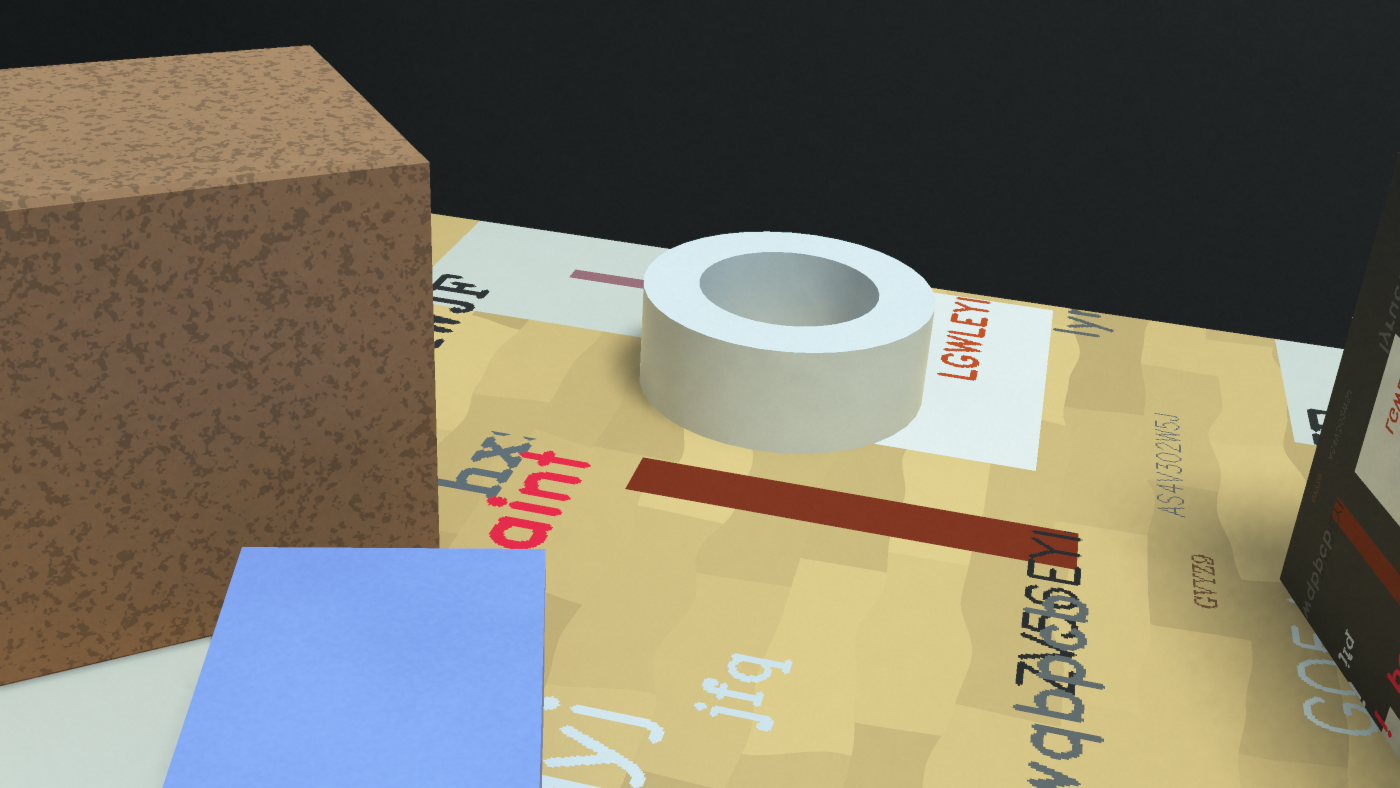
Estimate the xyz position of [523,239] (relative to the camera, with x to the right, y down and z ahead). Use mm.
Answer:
(-38, -33, 338)

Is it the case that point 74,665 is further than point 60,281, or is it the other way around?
point 74,665

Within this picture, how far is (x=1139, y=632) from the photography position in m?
0.223

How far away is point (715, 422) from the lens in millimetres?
264

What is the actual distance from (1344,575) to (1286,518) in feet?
0.125

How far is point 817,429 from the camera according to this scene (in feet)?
0.857

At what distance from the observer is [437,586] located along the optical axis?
184 mm

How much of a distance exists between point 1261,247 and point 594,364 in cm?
31.7

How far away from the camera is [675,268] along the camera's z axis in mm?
281

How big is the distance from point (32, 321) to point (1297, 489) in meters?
0.197

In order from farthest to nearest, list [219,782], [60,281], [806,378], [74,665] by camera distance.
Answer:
[806,378] → [74,665] → [60,281] → [219,782]

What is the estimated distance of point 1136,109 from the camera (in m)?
0.513

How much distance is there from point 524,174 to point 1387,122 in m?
0.294

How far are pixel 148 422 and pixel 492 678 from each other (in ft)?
0.189

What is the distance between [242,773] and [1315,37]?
437 mm

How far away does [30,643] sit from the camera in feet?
0.648

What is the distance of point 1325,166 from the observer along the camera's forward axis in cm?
50.6

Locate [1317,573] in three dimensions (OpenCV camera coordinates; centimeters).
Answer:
(8.9, 2.6, 22.4)

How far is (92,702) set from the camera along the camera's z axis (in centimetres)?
19.8

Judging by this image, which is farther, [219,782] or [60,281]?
[60,281]

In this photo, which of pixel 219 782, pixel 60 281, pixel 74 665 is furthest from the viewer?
pixel 74 665

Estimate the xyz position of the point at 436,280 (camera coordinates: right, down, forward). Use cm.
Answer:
(-5.3, -2.3, 31.7)
